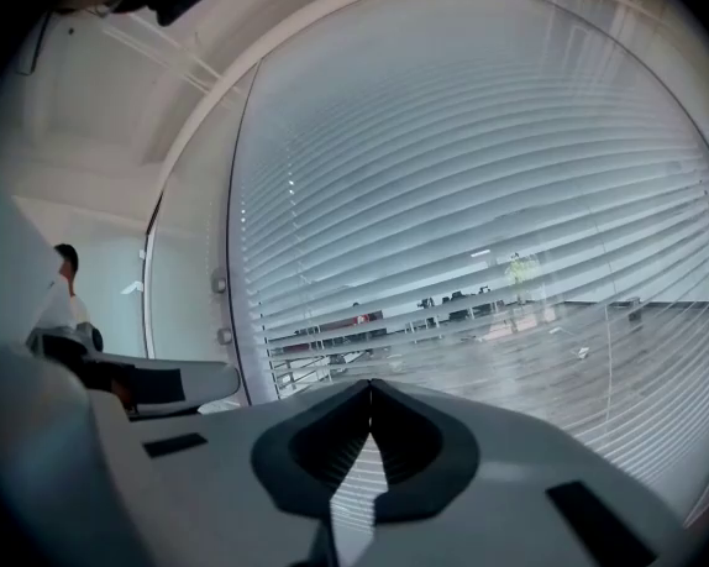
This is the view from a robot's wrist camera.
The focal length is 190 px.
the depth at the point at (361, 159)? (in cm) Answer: 24.8cm.
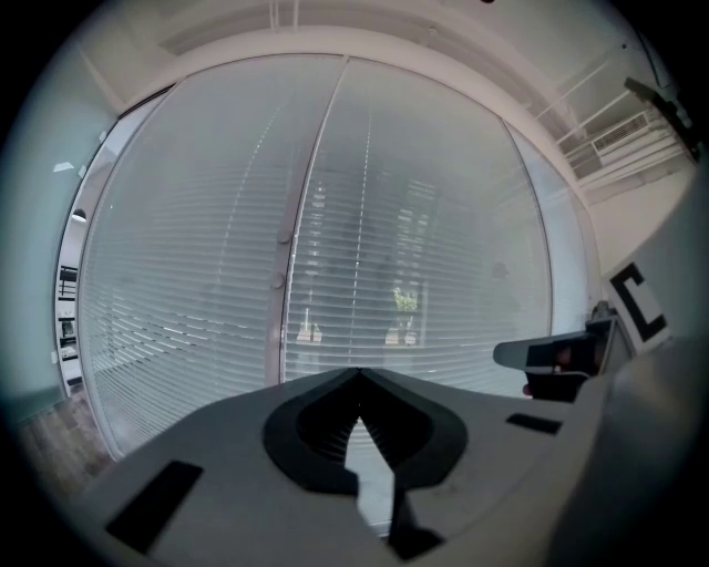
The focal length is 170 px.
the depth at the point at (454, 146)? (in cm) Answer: 49.0cm.
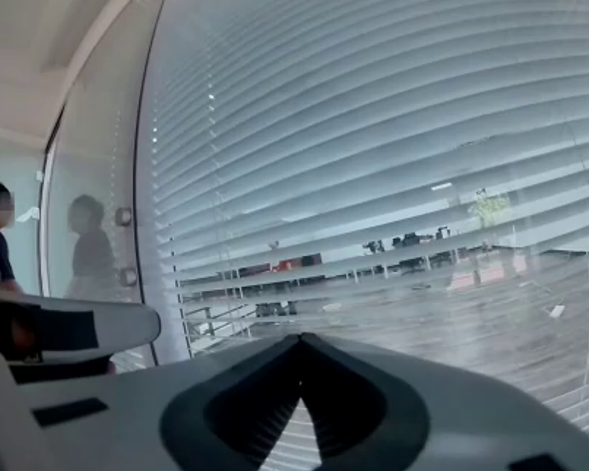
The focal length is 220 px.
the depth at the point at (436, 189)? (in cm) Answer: 16.6cm.
